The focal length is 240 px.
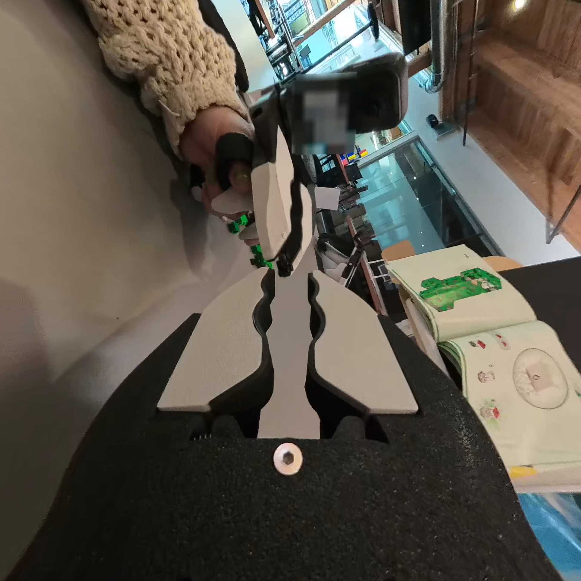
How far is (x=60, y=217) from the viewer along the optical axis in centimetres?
12.5

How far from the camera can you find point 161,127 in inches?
8.82

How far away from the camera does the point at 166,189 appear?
7.98 inches

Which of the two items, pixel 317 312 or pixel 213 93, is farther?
pixel 213 93

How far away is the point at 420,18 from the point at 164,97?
5.844 meters

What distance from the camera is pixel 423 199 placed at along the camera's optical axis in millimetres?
4552

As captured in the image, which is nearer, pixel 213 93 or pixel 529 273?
pixel 213 93

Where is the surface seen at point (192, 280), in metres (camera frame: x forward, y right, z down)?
(0.195, -0.078, -0.008)

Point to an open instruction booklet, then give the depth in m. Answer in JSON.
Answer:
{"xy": [471, 314], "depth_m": 0.413}

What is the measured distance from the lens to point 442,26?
3456mm

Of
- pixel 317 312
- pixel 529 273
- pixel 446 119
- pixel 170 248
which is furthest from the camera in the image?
pixel 446 119

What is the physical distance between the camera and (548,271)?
0.448 m

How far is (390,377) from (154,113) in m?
0.276

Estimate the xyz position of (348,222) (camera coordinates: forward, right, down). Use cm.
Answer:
(219.6, 52.5, -60.9)

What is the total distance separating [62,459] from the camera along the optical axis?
97mm

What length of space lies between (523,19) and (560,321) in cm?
499.7

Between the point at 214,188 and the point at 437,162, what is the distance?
574.6cm

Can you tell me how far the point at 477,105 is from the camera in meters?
4.515
